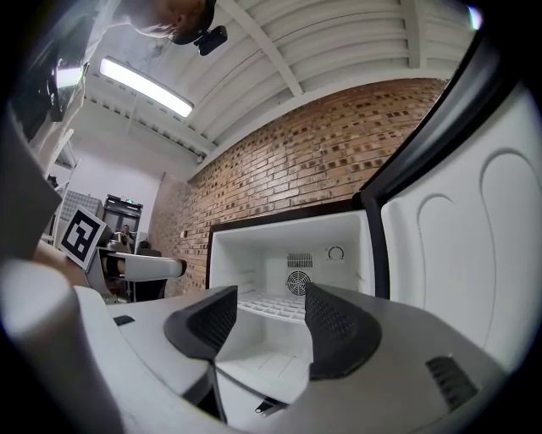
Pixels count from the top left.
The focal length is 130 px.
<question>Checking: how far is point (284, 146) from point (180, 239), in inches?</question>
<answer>76.1 in</answer>
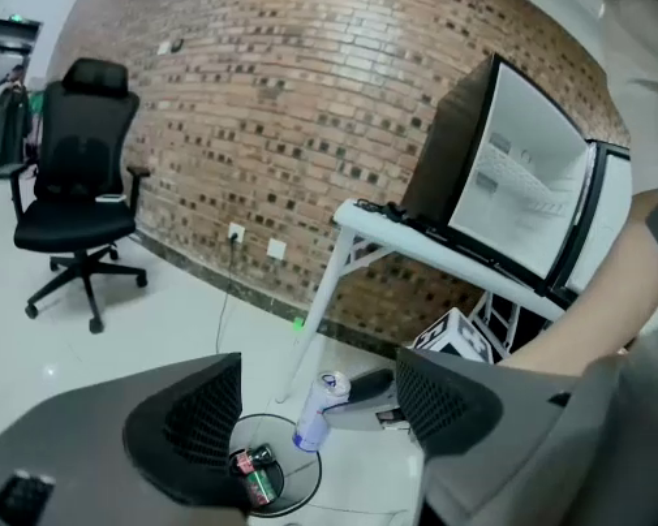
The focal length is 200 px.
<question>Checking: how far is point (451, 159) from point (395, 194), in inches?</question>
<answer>17.2 in</answer>
